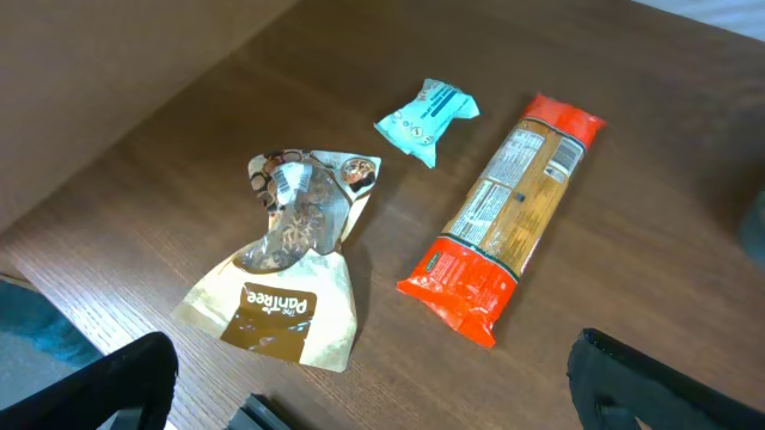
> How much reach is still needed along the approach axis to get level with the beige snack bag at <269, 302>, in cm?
20.6cm.
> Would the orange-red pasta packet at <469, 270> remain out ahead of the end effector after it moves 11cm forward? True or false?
true
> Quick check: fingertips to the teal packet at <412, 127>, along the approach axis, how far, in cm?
35.3cm more.
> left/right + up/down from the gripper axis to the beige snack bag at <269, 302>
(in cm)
Shift 10.2cm left and 15.0cm down.
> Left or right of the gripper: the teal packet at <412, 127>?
That's right.
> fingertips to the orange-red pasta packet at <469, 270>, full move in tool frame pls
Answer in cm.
You'd move 7.7cm right, 12.7cm down and 22.3cm forward.
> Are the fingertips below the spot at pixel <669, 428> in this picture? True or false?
False.
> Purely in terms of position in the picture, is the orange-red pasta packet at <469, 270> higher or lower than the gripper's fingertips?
The orange-red pasta packet at <469, 270> is higher in the picture.
